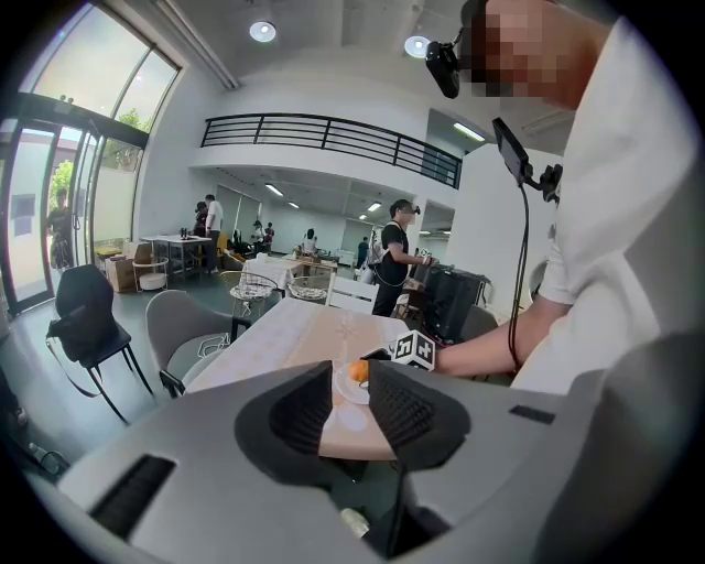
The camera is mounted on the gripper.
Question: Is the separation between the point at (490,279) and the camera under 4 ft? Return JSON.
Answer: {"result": false}

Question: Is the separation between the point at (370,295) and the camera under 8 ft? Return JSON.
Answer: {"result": true}

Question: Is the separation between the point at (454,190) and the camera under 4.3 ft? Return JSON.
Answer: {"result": false}

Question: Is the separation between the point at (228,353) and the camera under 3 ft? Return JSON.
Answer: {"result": true}

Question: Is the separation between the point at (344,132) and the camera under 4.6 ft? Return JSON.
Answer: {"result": false}

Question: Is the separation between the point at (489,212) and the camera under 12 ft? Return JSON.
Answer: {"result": true}

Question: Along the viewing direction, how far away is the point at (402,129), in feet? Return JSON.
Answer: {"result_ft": 9.6}

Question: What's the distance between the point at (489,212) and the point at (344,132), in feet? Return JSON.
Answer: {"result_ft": 10.6}

